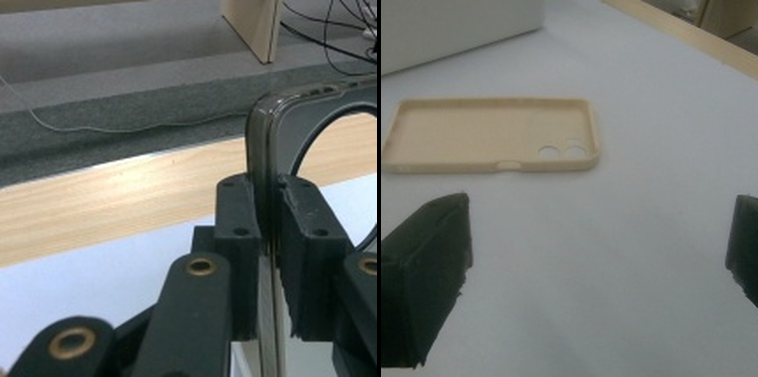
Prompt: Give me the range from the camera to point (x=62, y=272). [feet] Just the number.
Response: 0.9

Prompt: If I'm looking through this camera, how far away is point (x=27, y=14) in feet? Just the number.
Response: 6.9

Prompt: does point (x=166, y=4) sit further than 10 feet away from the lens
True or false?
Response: False.

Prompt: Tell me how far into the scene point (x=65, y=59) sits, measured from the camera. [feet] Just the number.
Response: 5.8

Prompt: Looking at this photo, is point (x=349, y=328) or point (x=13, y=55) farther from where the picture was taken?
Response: point (x=13, y=55)

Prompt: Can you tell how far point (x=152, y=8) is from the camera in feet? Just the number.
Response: 7.0

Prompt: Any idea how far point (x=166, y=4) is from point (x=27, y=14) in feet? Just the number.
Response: 2.4

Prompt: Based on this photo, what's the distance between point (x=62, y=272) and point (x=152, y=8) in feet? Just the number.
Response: 7.1

